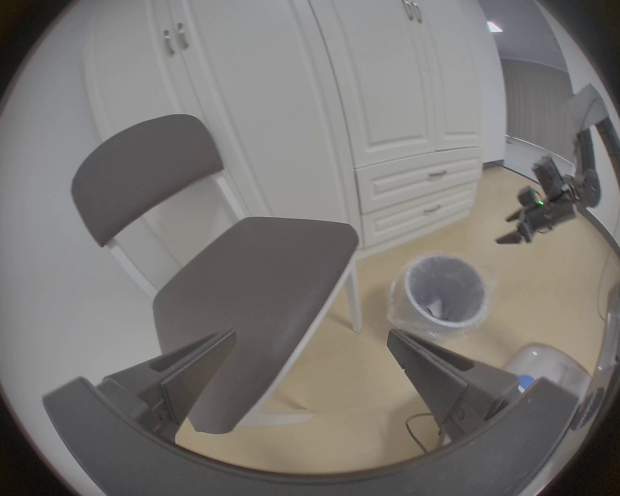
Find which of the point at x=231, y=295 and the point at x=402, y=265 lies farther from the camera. The point at x=402, y=265
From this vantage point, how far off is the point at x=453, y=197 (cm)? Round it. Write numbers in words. Seventy centimetres
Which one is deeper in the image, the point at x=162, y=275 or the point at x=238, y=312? The point at x=162, y=275
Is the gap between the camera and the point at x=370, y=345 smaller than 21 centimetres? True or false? False
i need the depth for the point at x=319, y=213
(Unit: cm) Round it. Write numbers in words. Sixty-three centimetres
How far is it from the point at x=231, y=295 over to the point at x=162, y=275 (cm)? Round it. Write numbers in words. Seventy-nine centimetres
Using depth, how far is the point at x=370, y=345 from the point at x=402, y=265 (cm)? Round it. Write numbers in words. Forty centimetres
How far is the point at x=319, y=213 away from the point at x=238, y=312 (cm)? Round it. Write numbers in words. Forty-nine centimetres
